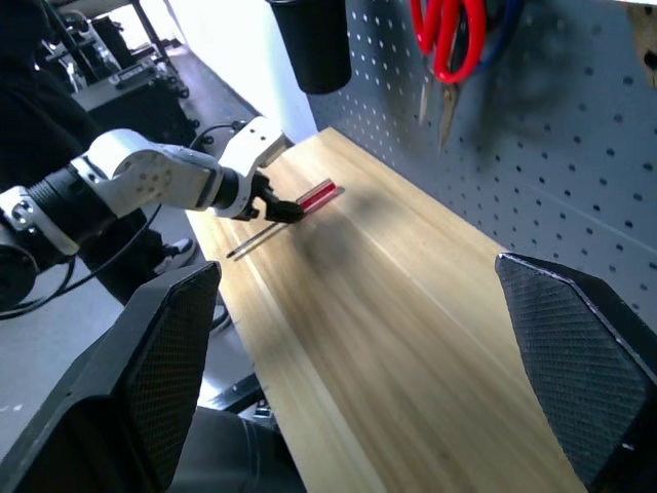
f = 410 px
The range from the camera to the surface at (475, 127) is 380 millimetres.
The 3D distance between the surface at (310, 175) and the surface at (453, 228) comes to 263 millimetres.
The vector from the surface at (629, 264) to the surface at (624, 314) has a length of 306 millimetres.
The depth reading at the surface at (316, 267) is 499 millimetres.
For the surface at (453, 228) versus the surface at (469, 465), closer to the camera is the surface at (469, 465).
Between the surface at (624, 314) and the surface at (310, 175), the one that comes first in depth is the surface at (624, 314).
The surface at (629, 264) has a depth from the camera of 309 millimetres.
